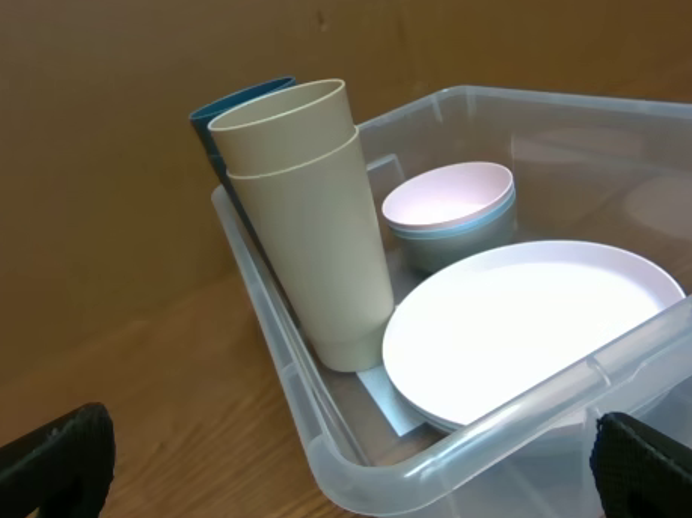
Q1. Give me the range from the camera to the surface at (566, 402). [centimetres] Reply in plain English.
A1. The range from the camera to the surface at (566, 402) is 13.7 centimetres.

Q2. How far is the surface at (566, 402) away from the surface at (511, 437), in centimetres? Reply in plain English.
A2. The surface at (511, 437) lies at a distance from the surface at (566, 402) of about 1.9 centimetres.

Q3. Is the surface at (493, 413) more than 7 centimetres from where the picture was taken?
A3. yep

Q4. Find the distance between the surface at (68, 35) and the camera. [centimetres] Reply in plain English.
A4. Along the camera's viewing axis, the surface at (68, 35) is 48.9 centimetres out.

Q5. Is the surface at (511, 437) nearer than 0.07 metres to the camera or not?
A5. nope

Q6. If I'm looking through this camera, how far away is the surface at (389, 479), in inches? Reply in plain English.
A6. Along the camera's viewing axis, the surface at (389, 479) is 5.3 inches out.

